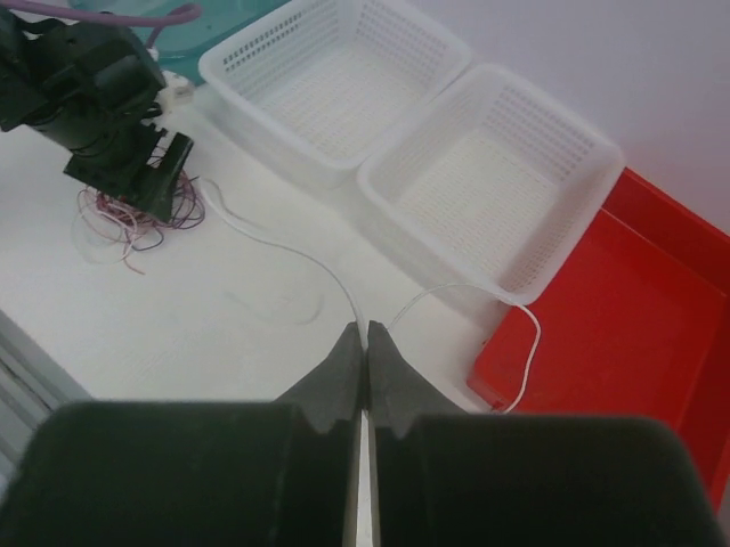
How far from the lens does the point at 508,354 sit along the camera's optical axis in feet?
1.916

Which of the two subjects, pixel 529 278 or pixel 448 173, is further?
pixel 448 173

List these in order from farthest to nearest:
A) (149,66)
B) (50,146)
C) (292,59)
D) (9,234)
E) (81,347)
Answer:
(292,59) > (50,146) > (9,234) > (81,347) > (149,66)

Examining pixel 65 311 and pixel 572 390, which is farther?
pixel 572 390

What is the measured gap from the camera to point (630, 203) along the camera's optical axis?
0.701 metres

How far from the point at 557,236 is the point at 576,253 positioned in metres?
0.111

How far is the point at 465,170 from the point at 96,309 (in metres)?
0.558

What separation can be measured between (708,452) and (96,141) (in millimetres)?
742

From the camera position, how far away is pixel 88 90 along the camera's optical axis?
1.203 feet

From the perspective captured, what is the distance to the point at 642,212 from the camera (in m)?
0.698

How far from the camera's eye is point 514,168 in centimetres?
73.5

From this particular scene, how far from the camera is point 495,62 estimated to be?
2.279 feet

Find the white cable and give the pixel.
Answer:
(305, 255)

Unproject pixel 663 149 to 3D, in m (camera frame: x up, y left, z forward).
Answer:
(0.187, -0.427, 0.633)

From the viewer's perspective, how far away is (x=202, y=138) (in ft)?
2.154

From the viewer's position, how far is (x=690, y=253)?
69.3 cm

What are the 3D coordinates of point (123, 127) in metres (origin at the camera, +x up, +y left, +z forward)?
(0.145, 0.230, 0.419)

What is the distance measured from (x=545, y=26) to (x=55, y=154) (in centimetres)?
70.0
